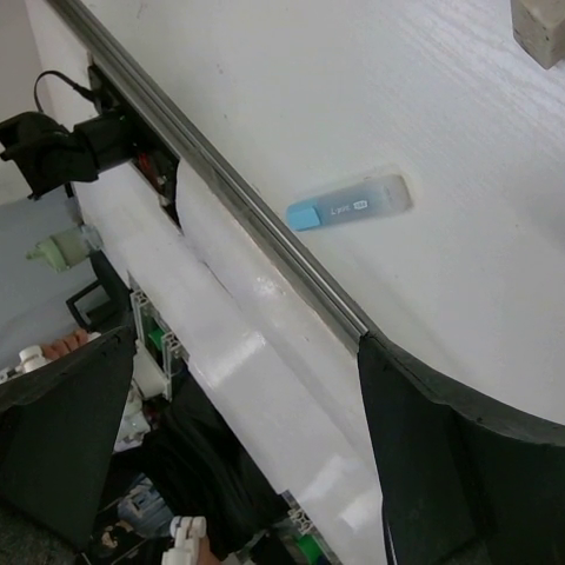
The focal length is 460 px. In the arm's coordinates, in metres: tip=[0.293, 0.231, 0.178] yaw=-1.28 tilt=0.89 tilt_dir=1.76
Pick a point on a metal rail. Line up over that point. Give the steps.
Metal rail: at (265, 224)
Going straight down, the gripper lands at: (516, 168)
Gap right in the picture ~ -0.194 m
Gap up in the picture ~ -0.156 m
Picture right, in the arm's axes = (cos(yaw), sin(yaw)) = (cos(-1.28), sin(-1.28)) = (0.287, -0.958)
Picture up, in the arm's axes = (-sin(yaw), cos(yaw)) = (0.958, 0.287)
Move = gap right * picture right + gap up * picture up = -0.194 * (0.287, -0.958) + (-0.156) * (0.958, 0.287) = (-0.205, 0.141) m
New position = tip + move = (0.293, 0.231) + (-0.205, 0.141) = (0.088, 0.372) m
Length of the move = sqrt((-0.205)**2 + 0.141**2) = 0.249 m
Lined up already (within 0.02 m)? 0.249 >= 0.02, so no
